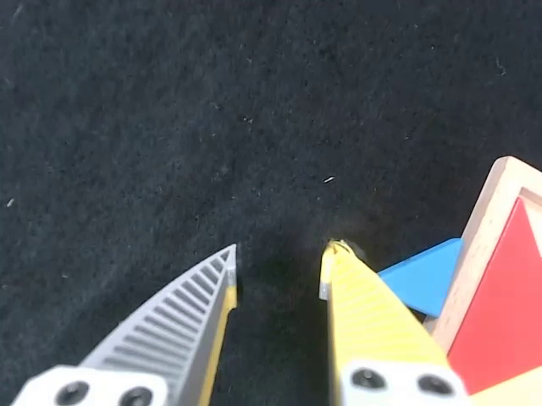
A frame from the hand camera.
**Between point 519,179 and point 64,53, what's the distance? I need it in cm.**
19.0 cm

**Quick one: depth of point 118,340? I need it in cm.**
9.1 cm

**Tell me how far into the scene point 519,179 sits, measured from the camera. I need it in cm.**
16.1 cm

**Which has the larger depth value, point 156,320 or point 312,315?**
point 312,315

